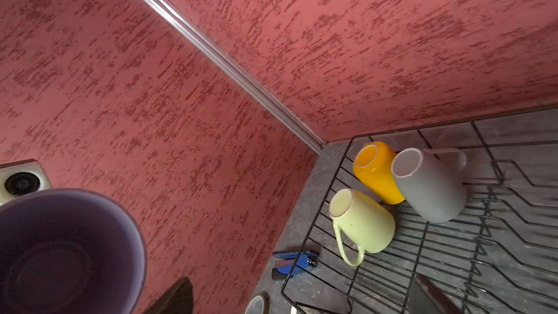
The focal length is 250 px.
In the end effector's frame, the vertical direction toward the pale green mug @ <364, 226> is down.
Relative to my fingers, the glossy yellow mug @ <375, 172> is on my right.
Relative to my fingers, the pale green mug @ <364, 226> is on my right.
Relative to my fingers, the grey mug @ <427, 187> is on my right.
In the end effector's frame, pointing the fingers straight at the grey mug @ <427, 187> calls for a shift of 0.192m right and 0.123m down.
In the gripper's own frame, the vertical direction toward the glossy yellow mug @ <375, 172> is down.
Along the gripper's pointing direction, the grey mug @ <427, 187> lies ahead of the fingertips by 0.237m.
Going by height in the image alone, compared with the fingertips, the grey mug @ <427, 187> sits higher.
